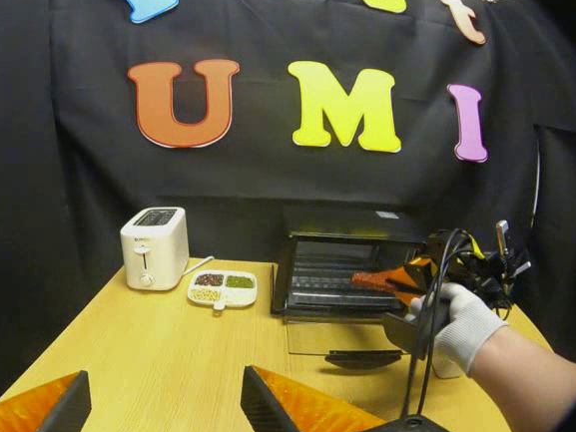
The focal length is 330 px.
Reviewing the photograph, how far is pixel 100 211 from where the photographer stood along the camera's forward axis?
0.803 meters

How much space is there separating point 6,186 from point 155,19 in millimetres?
688

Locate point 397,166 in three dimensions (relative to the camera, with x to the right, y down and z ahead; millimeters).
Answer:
(341, -168, 916)

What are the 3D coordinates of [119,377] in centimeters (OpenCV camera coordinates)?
(-22.8, 27.3, 36.2)

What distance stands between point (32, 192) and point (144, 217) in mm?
323

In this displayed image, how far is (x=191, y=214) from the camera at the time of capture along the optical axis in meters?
0.833

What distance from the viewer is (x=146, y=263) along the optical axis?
1.970ft

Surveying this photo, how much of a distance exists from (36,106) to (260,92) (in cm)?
60.2

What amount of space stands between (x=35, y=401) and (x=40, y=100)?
2.814 feet

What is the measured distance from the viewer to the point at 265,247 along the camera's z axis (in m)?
0.882

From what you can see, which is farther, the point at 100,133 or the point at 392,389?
the point at 100,133

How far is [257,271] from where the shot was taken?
0.787 meters

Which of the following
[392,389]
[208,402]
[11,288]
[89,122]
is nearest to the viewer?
[208,402]

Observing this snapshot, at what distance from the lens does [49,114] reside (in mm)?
629

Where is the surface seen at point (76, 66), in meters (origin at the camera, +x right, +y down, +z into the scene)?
(-0.523, -0.498, 0.647)

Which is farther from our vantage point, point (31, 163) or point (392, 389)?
point (31, 163)

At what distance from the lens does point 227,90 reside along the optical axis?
2.634 feet

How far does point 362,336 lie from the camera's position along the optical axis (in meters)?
0.561

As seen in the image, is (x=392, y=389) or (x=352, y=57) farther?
(x=352, y=57)

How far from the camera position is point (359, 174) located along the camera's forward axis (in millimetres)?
900

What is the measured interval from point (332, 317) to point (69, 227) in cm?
74.7

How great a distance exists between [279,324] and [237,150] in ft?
1.693

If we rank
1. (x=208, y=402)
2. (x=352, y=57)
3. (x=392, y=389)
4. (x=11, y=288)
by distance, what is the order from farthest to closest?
(x=352, y=57) → (x=11, y=288) → (x=392, y=389) → (x=208, y=402)
